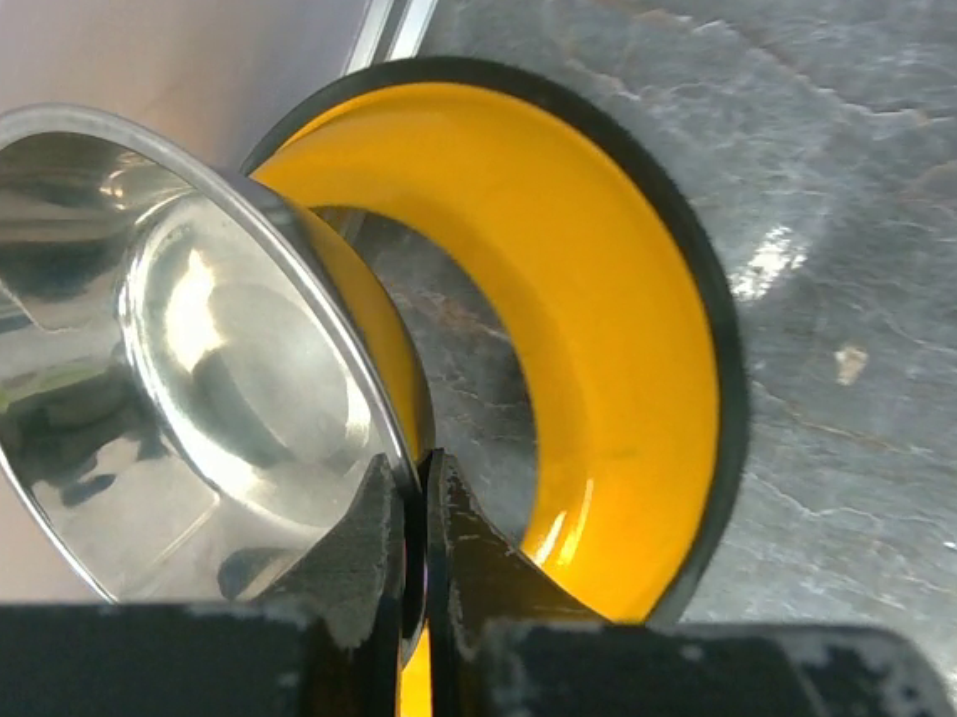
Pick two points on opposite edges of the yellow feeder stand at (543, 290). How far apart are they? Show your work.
True size ≈ 17.2 cm
Edge pixels: (382, 66), (720, 537)
Size in the image = √((720 − 382)² + (537 − 66)²) = 580 px
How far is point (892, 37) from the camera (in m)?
0.163
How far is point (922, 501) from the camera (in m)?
0.178
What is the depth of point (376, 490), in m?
0.120
